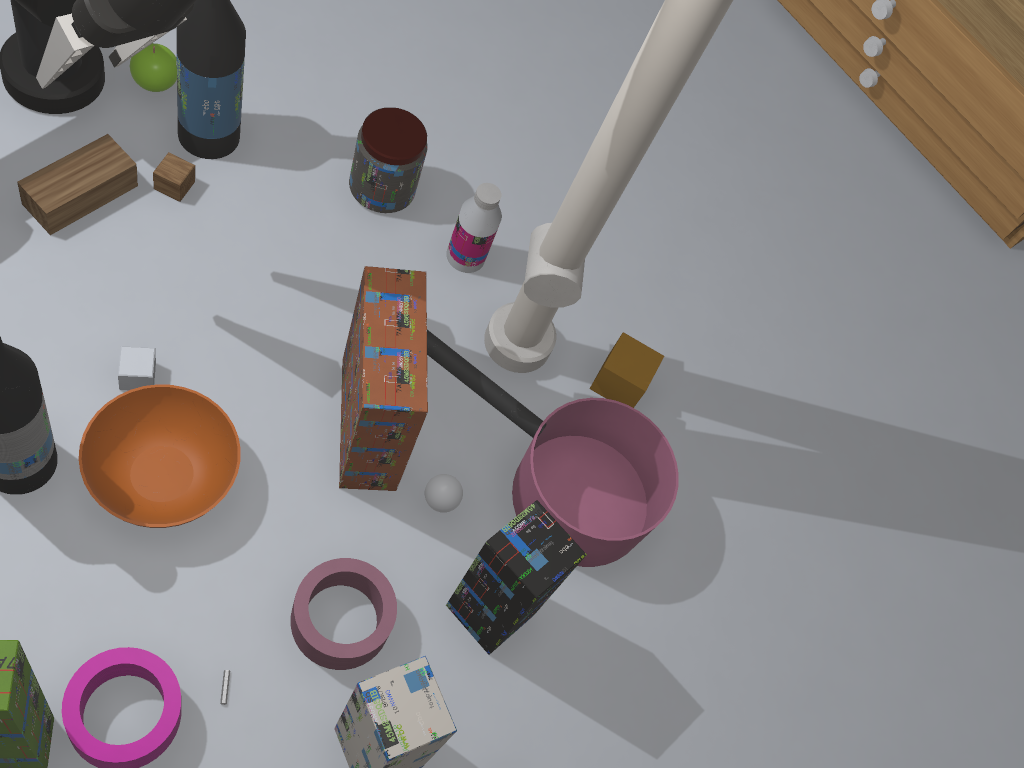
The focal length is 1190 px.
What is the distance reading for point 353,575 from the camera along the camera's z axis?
1242mm

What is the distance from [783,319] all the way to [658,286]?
0.175m

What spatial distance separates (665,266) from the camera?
1.573 metres

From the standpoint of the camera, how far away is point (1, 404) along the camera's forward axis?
1.071m

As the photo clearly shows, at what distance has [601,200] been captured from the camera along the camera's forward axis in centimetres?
116.2

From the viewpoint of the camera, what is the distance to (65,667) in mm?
1170

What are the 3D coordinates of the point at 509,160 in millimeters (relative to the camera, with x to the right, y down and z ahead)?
(-3, -299, 1592)

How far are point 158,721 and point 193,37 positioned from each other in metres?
0.724

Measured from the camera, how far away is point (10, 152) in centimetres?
141.9

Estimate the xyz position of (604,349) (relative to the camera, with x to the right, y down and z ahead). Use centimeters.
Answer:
(11.6, -4.3, 149.0)

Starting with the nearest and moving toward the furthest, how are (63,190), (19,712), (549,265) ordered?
(19,712) → (549,265) → (63,190)

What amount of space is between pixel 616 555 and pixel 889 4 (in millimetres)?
791

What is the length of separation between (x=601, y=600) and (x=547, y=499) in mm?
130

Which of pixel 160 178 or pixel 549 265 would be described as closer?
pixel 549 265

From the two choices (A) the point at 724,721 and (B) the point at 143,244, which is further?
(B) the point at 143,244

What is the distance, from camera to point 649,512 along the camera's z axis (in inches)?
54.49

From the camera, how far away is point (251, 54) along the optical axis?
157.2 cm
